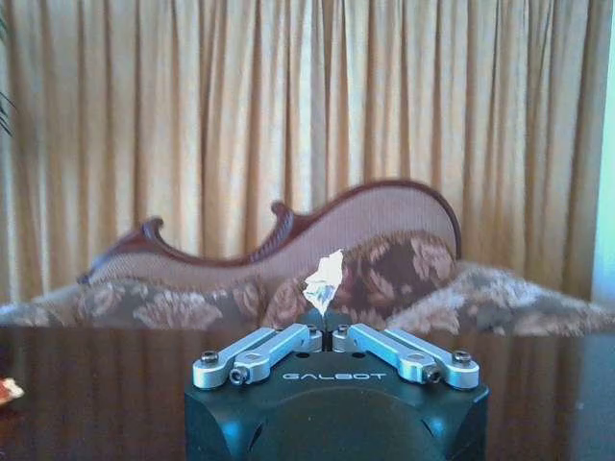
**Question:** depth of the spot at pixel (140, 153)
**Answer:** 218.1 centimeters

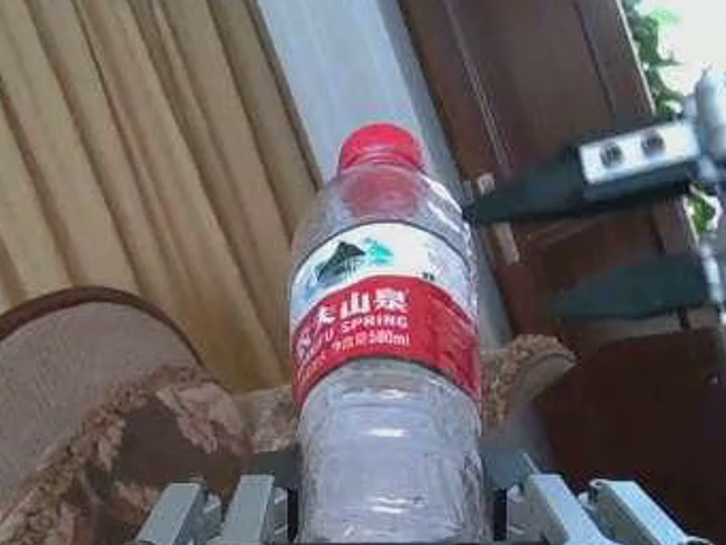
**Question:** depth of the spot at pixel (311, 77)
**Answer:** 246.1 centimeters

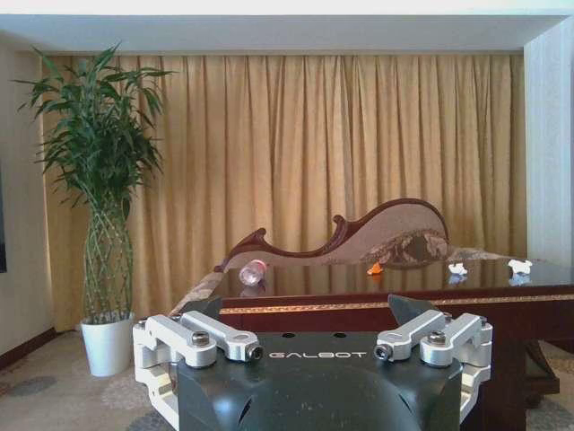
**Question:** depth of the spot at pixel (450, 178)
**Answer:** 316.2 centimeters

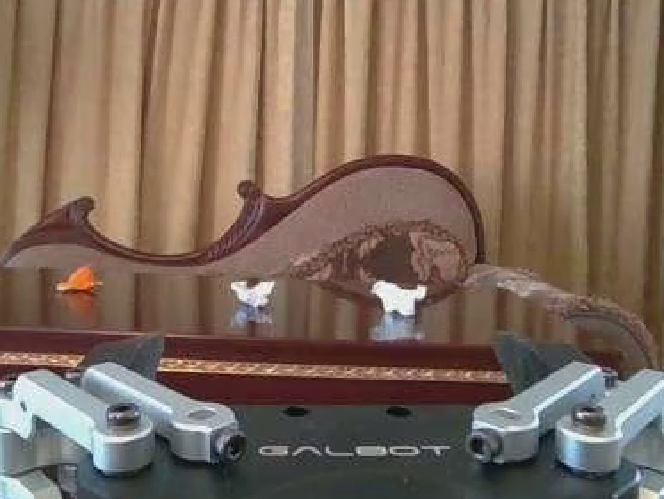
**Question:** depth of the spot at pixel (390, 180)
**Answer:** 236.7 centimeters

